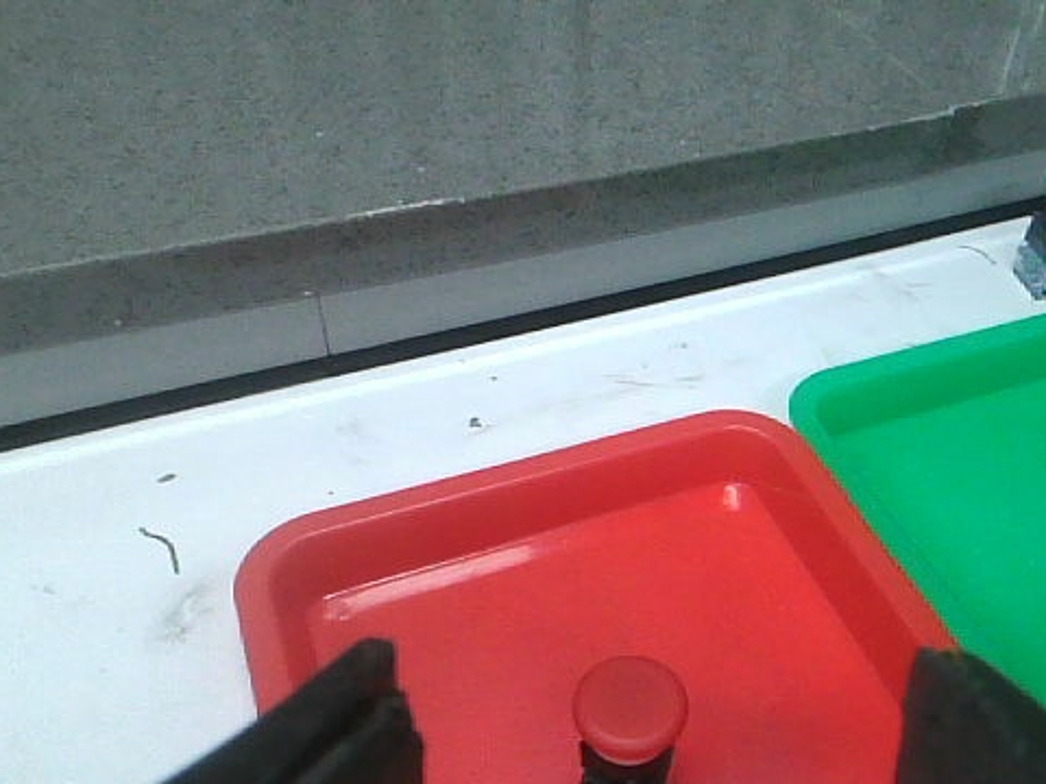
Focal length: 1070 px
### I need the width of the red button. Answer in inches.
1.4

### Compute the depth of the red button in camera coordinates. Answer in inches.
13.7

